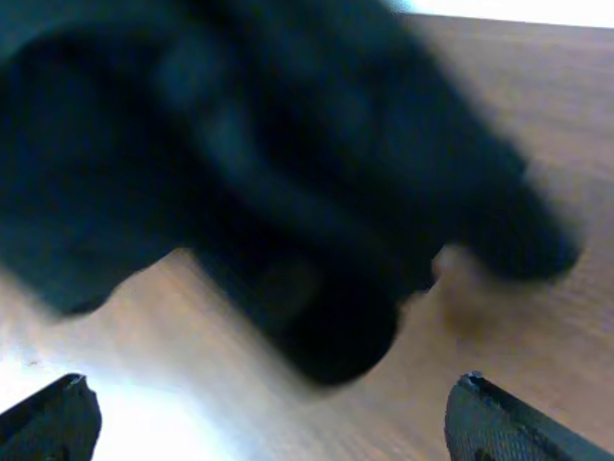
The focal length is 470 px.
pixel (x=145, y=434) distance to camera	40 cm
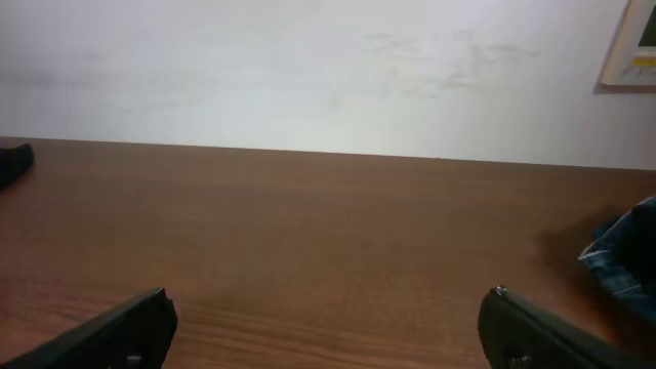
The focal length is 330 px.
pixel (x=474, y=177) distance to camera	54 cm
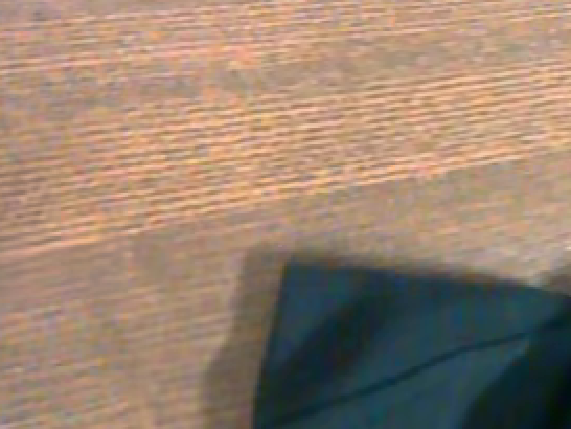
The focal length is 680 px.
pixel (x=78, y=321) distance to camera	19 cm
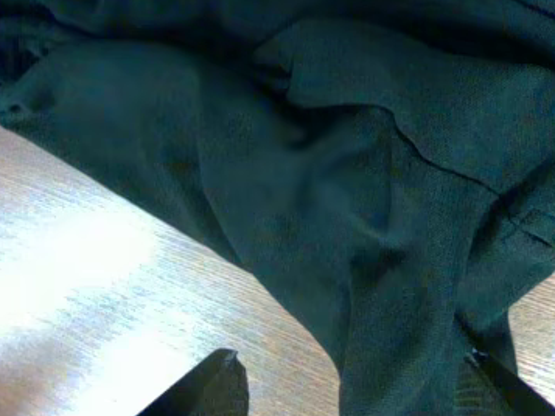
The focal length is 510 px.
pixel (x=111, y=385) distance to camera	36 cm
